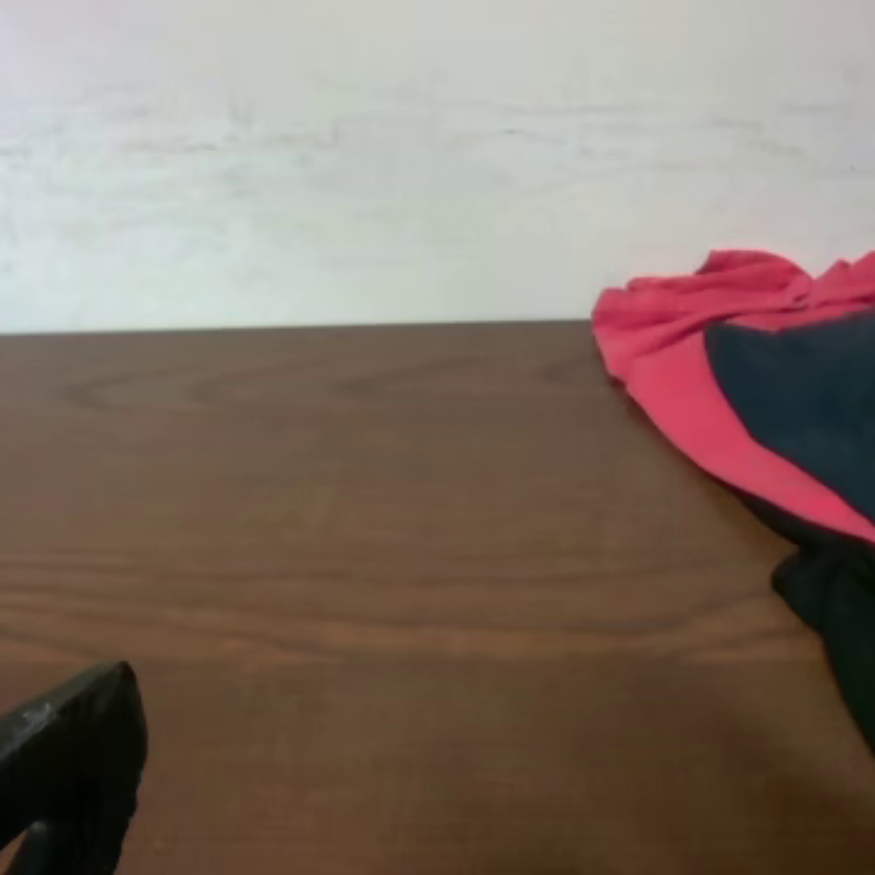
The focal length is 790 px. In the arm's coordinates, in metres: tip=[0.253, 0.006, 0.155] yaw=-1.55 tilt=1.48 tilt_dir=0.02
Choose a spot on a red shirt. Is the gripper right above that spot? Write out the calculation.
Red shirt: pixel (674, 365)
Where the gripper would land: below the picture
Gap right in the picture ≈ 0.084 m
Gap up in the picture ≈ 0.391 m
Picture right, in the arm's axes = (cos(yaw), sin(yaw)) = (cos(-1.55), sin(-1.55)) = (0.021, -1.000)
Picture up, in the arm's axes = (-sin(yaw), cos(yaw)) = (1.000, 0.021)
Move = gap right · picture right + gap up · picture up = 0.084 · (0.021, -1.000) + 0.391 · (1.000, 0.021) = (0.393, -0.076) m
Target = tip + move = (0.253, 0.006) + (0.393, -0.076) = (0.646, -0.070) m
Length of the move = √(0.393² + (-0.076)²) = 0.400 m
Lined up (within 0.02 m)? 0.400 ≥ 0.02, so no
